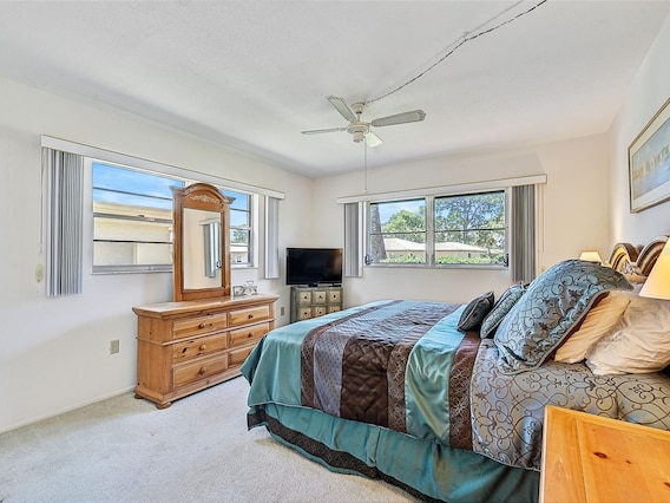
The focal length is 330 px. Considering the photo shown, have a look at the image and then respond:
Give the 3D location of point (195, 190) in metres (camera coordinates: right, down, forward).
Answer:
(-1.49, -0.65, 3.53)

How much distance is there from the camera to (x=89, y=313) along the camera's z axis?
284cm

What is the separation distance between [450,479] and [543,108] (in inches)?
120

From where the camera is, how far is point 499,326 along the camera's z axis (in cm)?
193

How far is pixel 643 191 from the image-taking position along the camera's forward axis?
2.31 m

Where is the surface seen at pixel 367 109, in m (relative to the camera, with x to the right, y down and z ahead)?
(0.28, -1.25, 2.93)

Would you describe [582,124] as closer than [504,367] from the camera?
No

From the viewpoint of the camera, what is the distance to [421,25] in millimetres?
1890

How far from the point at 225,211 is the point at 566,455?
3.68 metres

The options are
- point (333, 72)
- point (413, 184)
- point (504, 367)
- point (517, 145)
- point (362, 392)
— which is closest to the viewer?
point (504, 367)

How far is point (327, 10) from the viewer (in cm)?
176

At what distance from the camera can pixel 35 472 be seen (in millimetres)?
1899

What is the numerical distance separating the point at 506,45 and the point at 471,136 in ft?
5.34

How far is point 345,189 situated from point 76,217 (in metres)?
3.52

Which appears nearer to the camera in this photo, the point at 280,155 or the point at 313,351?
the point at 313,351

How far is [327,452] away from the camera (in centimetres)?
200

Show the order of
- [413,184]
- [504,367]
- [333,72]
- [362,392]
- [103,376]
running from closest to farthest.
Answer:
[504,367] < [362,392] < [333,72] < [103,376] < [413,184]

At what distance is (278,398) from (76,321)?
1946 millimetres

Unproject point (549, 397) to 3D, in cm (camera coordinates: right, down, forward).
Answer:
(90, 61, 142)

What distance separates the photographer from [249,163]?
4.38 m

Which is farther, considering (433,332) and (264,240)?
(264,240)

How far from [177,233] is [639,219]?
12.9 ft

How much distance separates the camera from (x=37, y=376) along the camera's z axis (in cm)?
254
